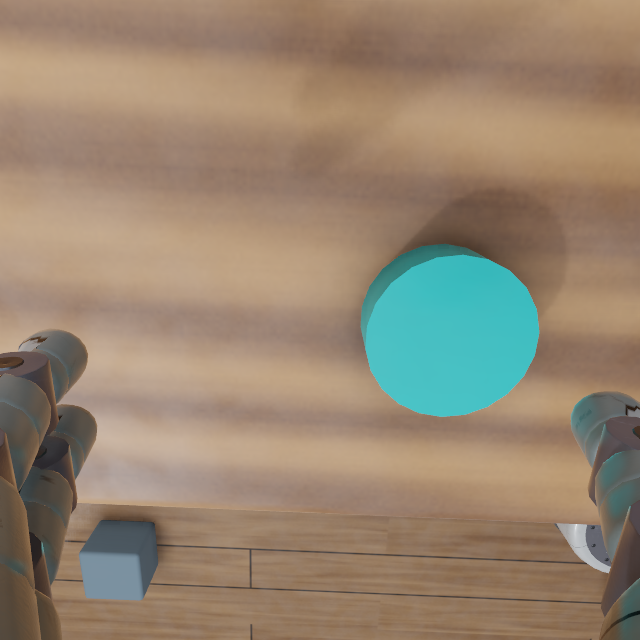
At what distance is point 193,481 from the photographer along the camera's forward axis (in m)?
0.240

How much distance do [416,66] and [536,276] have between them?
0.338ft

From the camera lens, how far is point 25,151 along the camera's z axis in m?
0.189

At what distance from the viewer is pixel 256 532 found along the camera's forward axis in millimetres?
1223

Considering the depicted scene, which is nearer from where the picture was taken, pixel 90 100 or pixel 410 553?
pixel 90 100

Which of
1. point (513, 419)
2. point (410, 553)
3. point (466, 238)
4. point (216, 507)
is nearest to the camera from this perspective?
point (466, 238)

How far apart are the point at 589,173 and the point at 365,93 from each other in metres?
0.099

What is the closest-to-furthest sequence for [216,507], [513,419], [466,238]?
1. [466,238]
2. [513,419]
3. [216,507]

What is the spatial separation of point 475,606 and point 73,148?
1524mm

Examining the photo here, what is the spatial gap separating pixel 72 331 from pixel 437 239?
0.175 metres

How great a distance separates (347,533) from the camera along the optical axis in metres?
1.219

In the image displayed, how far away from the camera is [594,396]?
0.122 meters

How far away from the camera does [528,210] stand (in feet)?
0.636

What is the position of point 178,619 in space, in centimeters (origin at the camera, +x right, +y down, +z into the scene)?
(-41.6, 88.0, 132.6)

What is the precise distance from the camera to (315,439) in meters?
0.231

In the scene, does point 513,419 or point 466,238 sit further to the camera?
point 513,419

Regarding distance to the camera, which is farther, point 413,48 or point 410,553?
point 410,553

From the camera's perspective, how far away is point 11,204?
0.643ft

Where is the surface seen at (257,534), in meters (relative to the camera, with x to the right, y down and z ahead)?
(-0.170, 0.582, 1.225)

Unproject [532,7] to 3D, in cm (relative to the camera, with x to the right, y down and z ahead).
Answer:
(8.0, -11.8, 17.1)

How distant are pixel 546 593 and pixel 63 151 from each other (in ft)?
5.136

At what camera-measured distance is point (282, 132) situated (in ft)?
0.609

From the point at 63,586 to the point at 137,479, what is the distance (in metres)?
1.406
